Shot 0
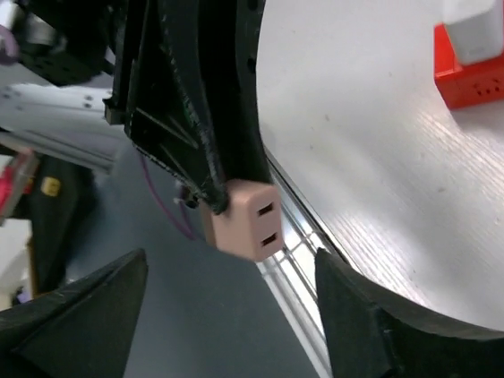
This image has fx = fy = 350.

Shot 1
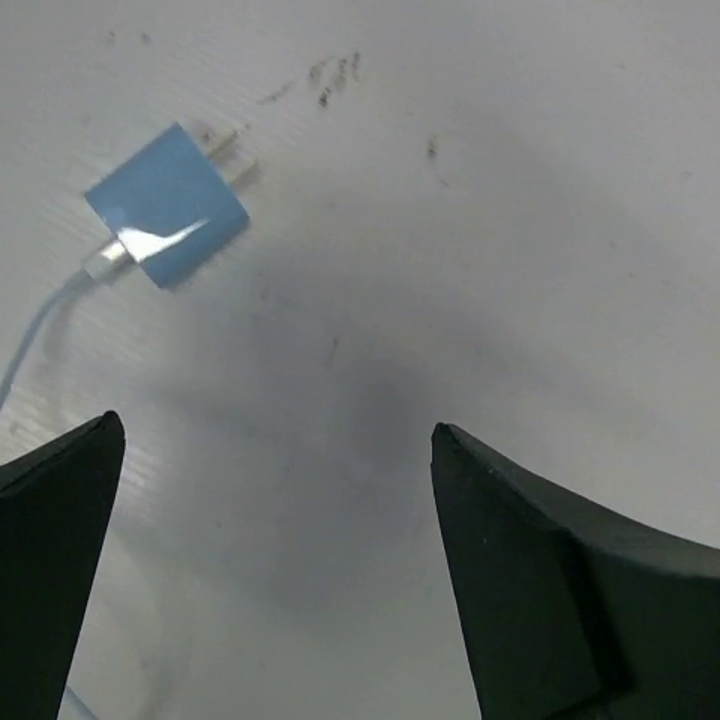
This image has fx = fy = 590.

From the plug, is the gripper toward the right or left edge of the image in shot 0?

left

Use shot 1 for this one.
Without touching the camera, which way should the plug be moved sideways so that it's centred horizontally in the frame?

right

